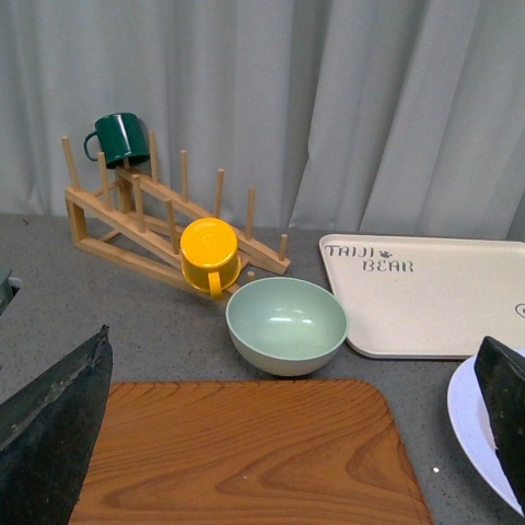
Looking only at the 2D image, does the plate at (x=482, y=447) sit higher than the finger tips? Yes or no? No
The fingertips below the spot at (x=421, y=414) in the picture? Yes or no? No
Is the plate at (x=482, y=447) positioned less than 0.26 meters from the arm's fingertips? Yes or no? No
